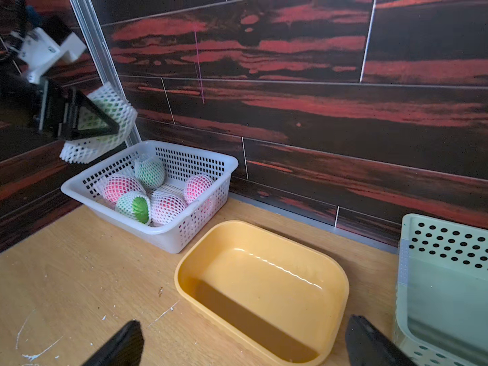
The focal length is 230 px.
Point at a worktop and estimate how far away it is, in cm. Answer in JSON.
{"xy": [52, 298], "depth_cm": 42.2}
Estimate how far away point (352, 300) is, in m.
0.36
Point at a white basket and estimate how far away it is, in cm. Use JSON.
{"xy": [165, 232], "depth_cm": 37.7}
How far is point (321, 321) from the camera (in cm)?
33.7
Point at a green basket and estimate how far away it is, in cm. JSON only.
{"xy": [474, 245], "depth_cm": 34.5}
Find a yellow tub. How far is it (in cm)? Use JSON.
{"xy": [262, 292], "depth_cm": 38.1}
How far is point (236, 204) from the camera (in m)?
0.58
